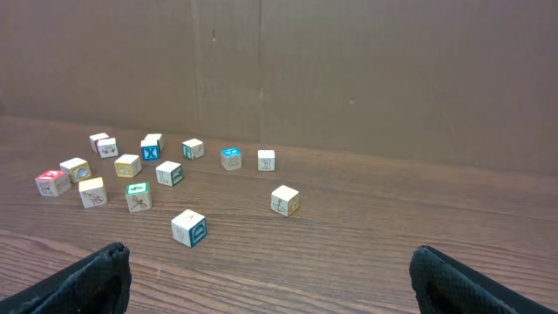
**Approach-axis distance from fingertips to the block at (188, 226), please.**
Estimated 20.2 centimeters.

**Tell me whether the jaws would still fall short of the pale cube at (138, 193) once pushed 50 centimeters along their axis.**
no

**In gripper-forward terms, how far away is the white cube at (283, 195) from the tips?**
About 27.4 centimeters.

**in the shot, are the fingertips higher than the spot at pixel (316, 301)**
Yes.

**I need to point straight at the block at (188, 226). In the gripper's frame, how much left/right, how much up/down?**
The in-plane displacement from the gripper axis to the block at (188, 226) amounts to 10.7 centimeters left and 14.8 centimeters down.

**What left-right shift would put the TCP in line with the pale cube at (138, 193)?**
Close to 19.9 centimeters left.

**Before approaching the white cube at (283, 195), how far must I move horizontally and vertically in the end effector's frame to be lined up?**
It's 0.9 centimeters right and 14.9 centimeters down in the gripper's frame.

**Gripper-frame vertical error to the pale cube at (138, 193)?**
The up/down move of the end effector in its own frame that lines it up with the pale cube at (138, 193) is 14.4 centimeters down.

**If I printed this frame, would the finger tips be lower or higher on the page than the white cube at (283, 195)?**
The finger tips are lower in the frame.

